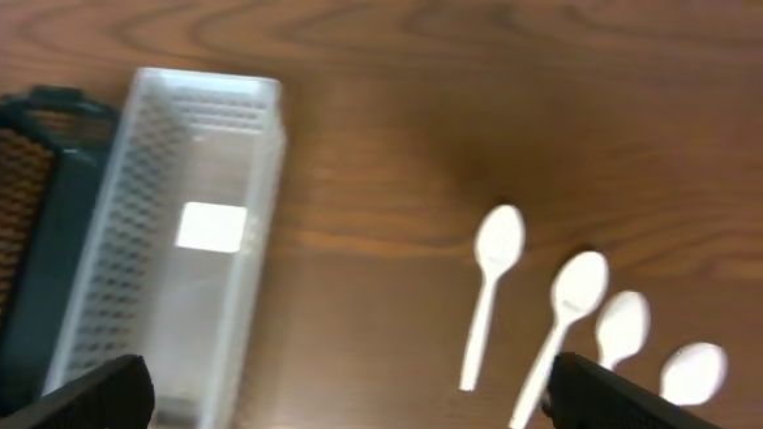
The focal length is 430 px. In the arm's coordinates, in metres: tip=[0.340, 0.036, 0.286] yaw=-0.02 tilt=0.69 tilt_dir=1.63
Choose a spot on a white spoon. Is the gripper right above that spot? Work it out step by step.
White spoon: at (622, 326)
Where the gripper would land: (365, 357)
Gap right in the image ≈ 0.228 m
Gap up in the image ≈ 0.027 m
Image right, in the arm's axes = (cos(yaw), sin(yaw)) = (cos(-0.02), sin(-0.02)) = (1.000, -0.020)
Image up, in the arm's axes = (-sin(yaw), cos(yaw)) = (0.020, 1.000)
Move = gap right × image right + gap up × image up = 0.228 × (1.000, -0.020) + 0.027 × (0.020, 1.000) = (0.229, 0.022) m
New position = tip + move = (0.340, 0.036) + (0.229, 0.022) = (0.569, 0.058) m
Distance to move = √(0.229² + 0.022²) = 0.230 m
Lined up (within 0.02 m)? 0.230 ≥ 0.02, so no
